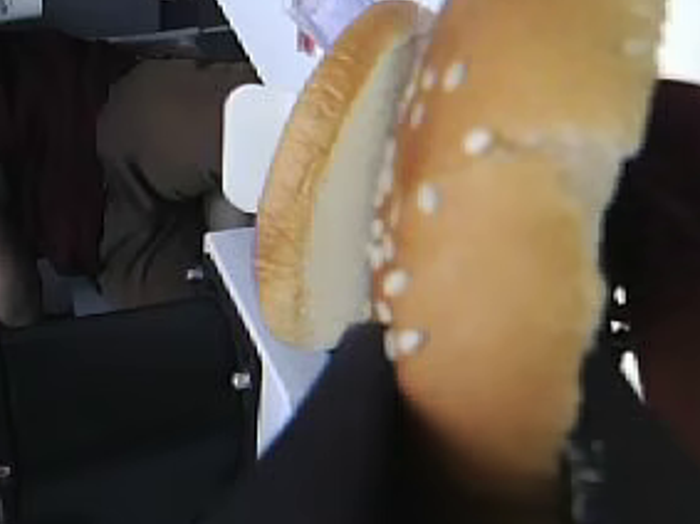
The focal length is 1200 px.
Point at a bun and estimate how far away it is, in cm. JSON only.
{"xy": [315, 203], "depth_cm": 25.5}
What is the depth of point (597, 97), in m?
0.098
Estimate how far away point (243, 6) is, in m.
0.547
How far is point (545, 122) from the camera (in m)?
0.097
